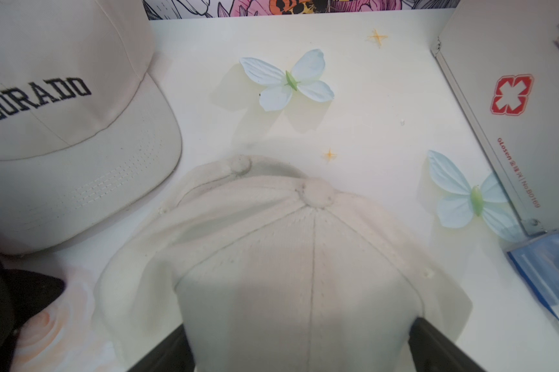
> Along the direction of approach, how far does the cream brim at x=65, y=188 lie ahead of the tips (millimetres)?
107 mm
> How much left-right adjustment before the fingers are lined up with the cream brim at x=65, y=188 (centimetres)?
20.6 cm left
